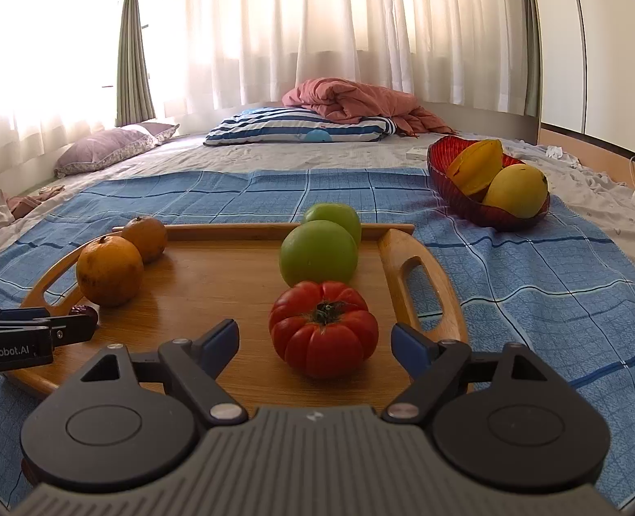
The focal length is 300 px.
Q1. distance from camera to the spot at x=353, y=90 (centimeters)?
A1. 95.4 centimeters.

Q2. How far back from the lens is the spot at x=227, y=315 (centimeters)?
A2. 22.9 centimeters.

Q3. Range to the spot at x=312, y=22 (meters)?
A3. 1.229 meters.

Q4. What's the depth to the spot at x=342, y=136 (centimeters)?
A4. 98.0 centimeters.

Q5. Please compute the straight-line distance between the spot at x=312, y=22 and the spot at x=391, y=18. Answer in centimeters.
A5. 41.2 centimeters.

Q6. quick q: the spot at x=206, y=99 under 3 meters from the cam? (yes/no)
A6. Yes.

